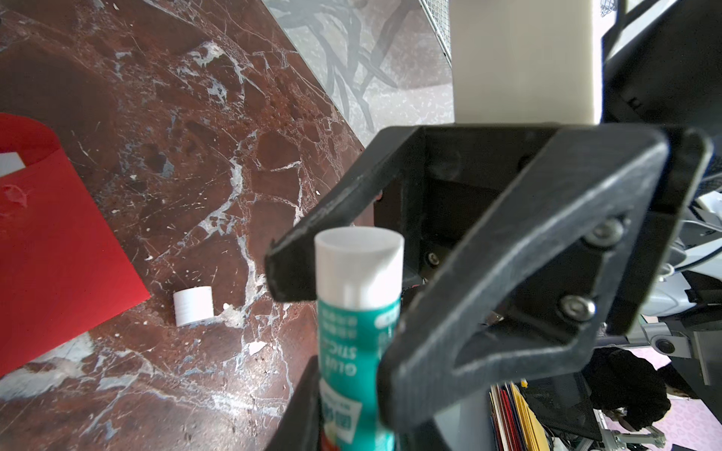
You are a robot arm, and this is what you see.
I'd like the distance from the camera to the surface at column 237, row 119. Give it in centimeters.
Approximately 29.4 centimeters.
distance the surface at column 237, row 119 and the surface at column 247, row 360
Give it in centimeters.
Close to 24.1 centimeters.
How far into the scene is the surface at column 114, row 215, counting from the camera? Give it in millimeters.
181 millimeters or so.
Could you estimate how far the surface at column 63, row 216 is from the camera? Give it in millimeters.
Roughly 159 millimeters from the viewpoint.
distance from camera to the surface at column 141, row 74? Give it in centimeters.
Close to 22.8 centimeters.
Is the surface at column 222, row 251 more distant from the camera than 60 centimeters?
No
